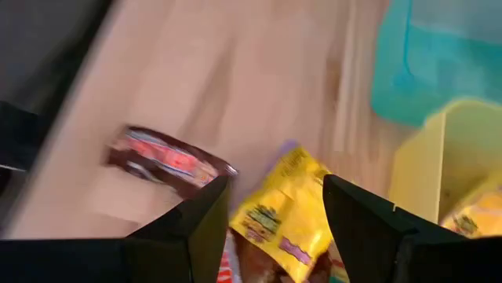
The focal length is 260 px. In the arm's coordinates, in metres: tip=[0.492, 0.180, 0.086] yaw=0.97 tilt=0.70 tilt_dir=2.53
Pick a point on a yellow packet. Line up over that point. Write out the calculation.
Yellow packet: pixel (282, 212)
Spot straight below the gripper: (270, 201)
Gap right in the image ≈ 0.007 m
Gap up in the image ≈ -0.007 m
Image right, in the arm's axes = (cos(yaw), sin(yaw)) = (cos(0.97), sin(0.97)) = (0.565, 0.825)
Image up, in the arm's axes = (-sin(yaw), cos(yaw)) = (-0.825, 0.565)
Move = gap right × image right + gap up × image up = 0.007 × (0.565, 0.825) + (-0.007) × (-0.825, 0.565) = (0.010, 0.002) m
New position = tip + move = (0.492, 0.180) + (0.010, 0.002) = (0.502, 0.182) m
Length of the move = √(0.010² + 0.002²) = 0.010 m
Lined up before the move (within 0.02 m)? 0.010 < 0.02, so yes
